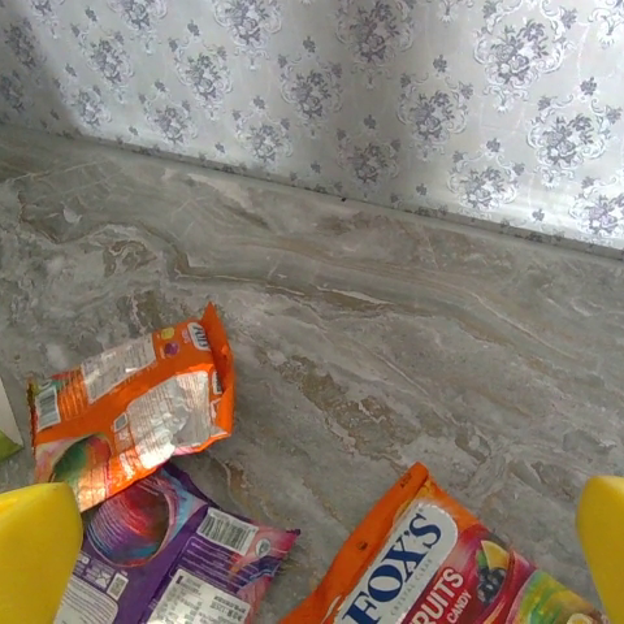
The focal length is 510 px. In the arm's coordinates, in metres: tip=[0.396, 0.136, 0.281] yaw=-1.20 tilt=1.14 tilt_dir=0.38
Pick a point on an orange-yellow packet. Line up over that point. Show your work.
Orange-yellow packet: pixel (453, 566)
Going straight down, the gripper lands: below the picture
Offset right in the picture ≈ 0.064 m
Offset up in the picture ≈ 0.041 m
Picture right, in the arm's axes = (cos(yaw), sin(yaw)) = (cos(-1.20), sin(-1.20)) = (0.362, -0.932)
Picture up, in the arm's axes = (-sin(yaw), cos(yaw)) = (0.932, 0.362)
Move = offset right × picture right + offset up × picture up = 0.064 × (0.362, -0.932) + 0.041 × (0.932, 0.362) = (0.061, -0.045) m
Goal = tip + move = (0.396, 0.136) + (0.061, -0.045) = (0.457, 0.091) m
Distance to move = √(0.061² + (-0.045)²) = 0.076 m
Lined up before moving (within 0.02 m)? 0.076 ≥ 0.02, so no
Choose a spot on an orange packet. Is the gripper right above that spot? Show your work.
Orange packet: pixel (134, 416)
Going straight down, the gripper lands: below the picture
Offset right in the picture ≈ -0.137 m
Offset up in the picture ≈ 0.136 m
Picture right, in the arm's axes = (cos(yaw), sin(yaw)) = (cos(-1.20), sin(-1.20)) = (0.362, -0.932)
Picture up, in the arm's axes = (-sin(yaw), cos(yaw)) = (0.932, 0.362)
Move = offset right × picture right + offset up × picture up = -0.137 × (0.362, -0.932) + 0.136 × (0.932, 0.362) = (0.077, 0.177) m
Goal = tip + move = (0.396, 0.136) + (0.077, 0.177) = (0.473, 0.313) m
Distance to move = √(0.077² + 0.177²) = 0.193 m
Lined up (within 0.02 m)? 0.193 ≥ 0.02, so no
